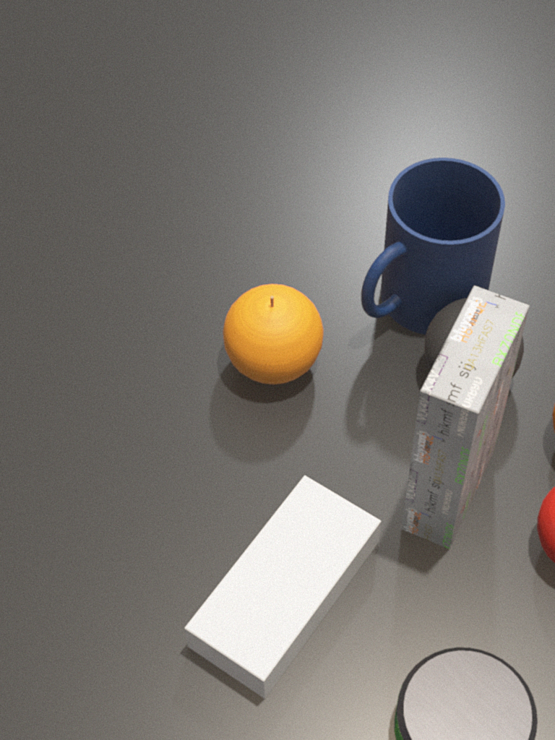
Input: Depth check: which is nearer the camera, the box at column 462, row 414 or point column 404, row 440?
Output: The box at column 462, row 414, by the look of it.
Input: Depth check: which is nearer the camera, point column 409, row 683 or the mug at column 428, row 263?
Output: Point column 409, row 683, by the look of it.
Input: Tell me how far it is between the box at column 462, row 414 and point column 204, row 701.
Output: Estimated: 25.2 cm.
